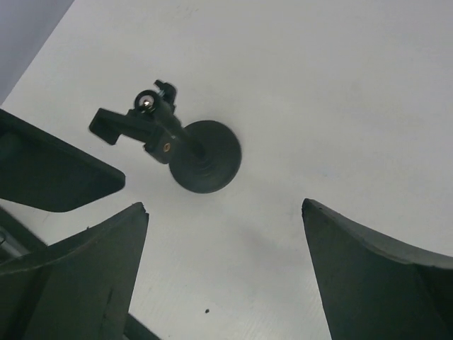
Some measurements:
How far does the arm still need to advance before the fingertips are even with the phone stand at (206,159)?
Still 18.9 centimeters.
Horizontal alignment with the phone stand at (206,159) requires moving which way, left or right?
Left, no doubt.
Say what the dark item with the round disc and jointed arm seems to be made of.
It seems to be made mostly of dark plastic, with some small metal-looking screws.
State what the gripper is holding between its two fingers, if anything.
The gripper is holding nothing between its fingers.
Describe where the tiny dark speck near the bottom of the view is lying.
On the pale flat surface
